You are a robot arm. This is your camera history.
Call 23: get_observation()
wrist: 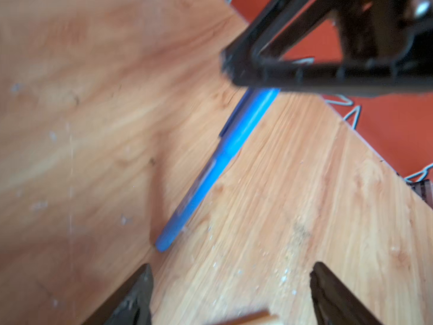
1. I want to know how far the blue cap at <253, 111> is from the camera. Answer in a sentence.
The image puts the blue cap at <253, 111> at a depth of 9.9 centimetres.
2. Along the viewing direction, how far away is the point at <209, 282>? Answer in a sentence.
The estimated depth of the point at <209, 282> from the camera is 15.3 centimetres.
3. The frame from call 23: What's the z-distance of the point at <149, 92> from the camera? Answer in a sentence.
Relative to the camera, the point at <149, 92> sits at a depth of 19.9 centimetres.
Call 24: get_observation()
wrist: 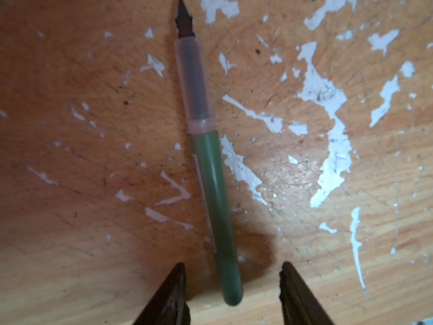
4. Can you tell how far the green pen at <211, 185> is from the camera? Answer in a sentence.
The green pen at <211, 185> has a depth from the camera of 8.4 centimetres.
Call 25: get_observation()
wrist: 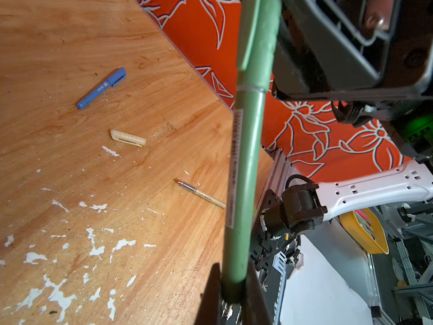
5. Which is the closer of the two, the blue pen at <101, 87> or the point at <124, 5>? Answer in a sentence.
The nearer to the camera, of the blue pen at <101, 87> and the point at <124, 5>, is the blue pen at <101, 87>.
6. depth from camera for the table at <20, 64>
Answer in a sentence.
The table at <20, 64> appears at a camera distance of 32.9 centimetres.
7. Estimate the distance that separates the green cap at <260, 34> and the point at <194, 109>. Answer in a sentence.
In the real scene, the green cap at <260, 34> and the point at <194, 109> are separated by 47.9 centimetres, point to point.
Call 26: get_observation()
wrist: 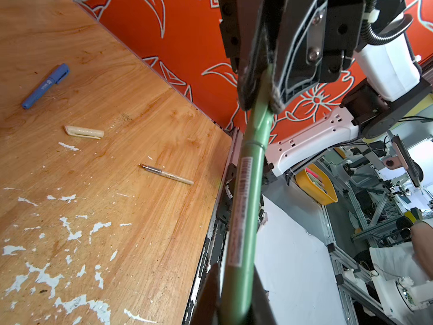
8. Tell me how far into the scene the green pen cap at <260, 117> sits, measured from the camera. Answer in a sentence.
From the viewpoint of this photo, the green pen cap at <260, 117> is 9.3 centimetres away.
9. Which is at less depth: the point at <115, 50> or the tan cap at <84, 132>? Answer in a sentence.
Of the tan cap at <84, 132> and the point at <115, 50>, the one nearer the lens is the tan cap at <84, 132>.
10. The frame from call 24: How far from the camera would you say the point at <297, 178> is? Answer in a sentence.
Along the camera's viewing axis, the point at <297, 178> is 9.4 centimetres out.
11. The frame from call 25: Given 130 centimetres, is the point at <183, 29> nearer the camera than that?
Yep
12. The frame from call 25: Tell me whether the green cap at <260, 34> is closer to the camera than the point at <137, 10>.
Yep
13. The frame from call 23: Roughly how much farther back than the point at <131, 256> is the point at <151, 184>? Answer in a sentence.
Measured from the camera, the point at <151, 184> sits behind the point at <131, 256> by 2.4 centimetres.
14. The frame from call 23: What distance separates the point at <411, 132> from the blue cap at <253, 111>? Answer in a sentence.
distance from the point at <411, 132> to the blue cap at <253, 111> is roughly 46.1 centimetres
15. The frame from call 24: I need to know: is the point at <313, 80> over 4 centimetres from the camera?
Yep
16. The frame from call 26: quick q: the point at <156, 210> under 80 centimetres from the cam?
Yep
